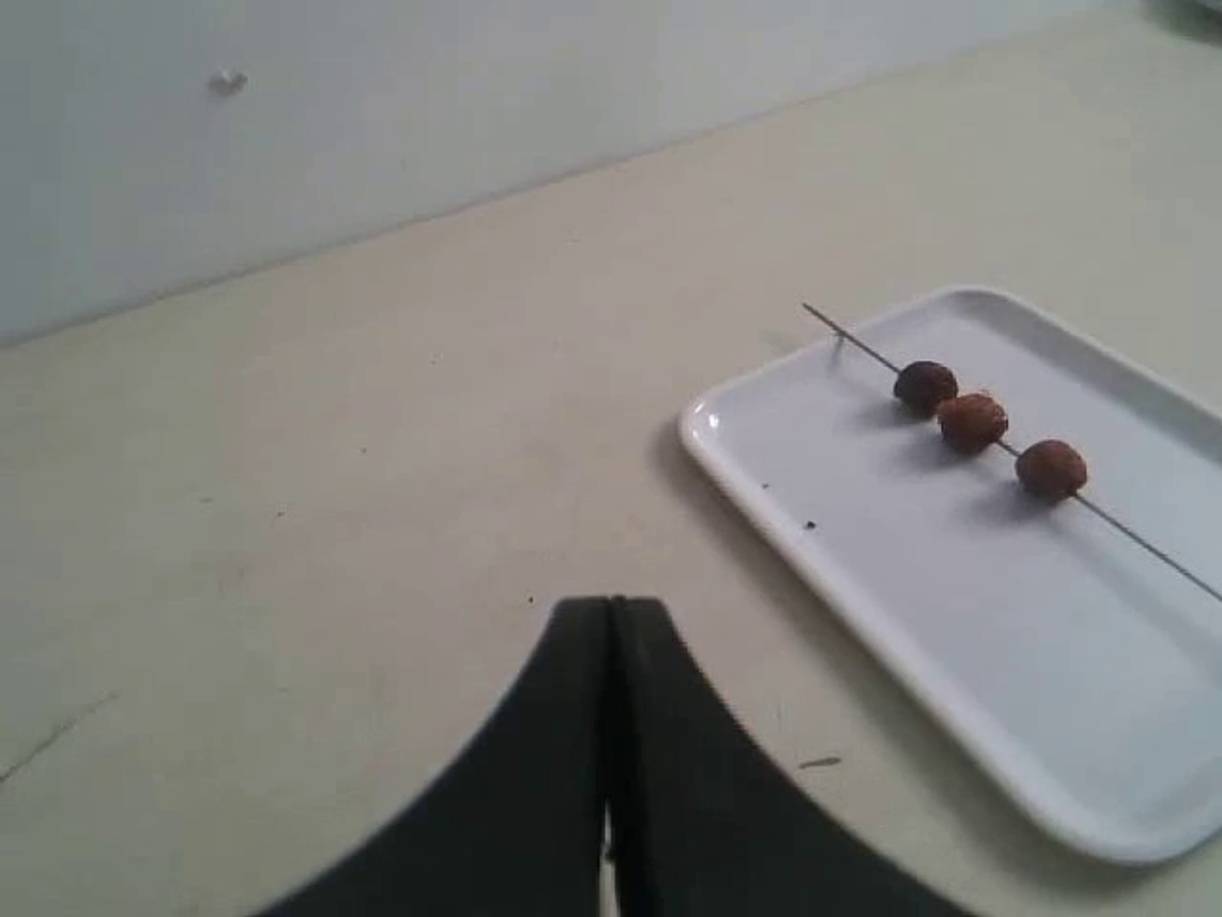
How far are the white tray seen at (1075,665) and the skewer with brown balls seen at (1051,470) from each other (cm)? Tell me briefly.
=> roughly 8.1 cm
